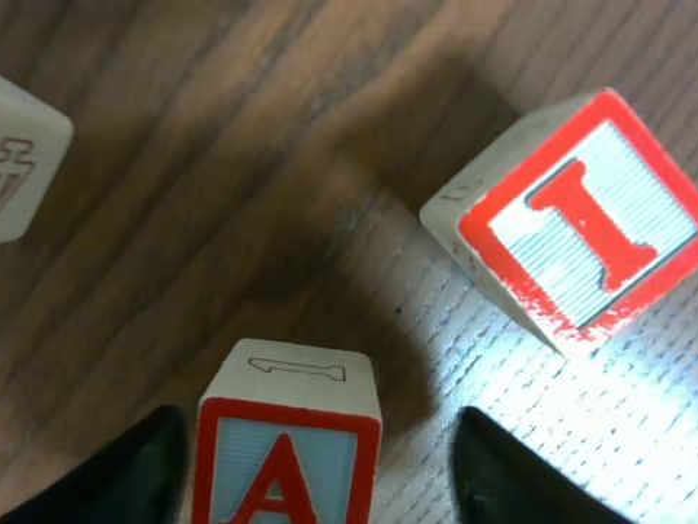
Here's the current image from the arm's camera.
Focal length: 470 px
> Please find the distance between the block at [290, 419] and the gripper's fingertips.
Close to 0.9 in.
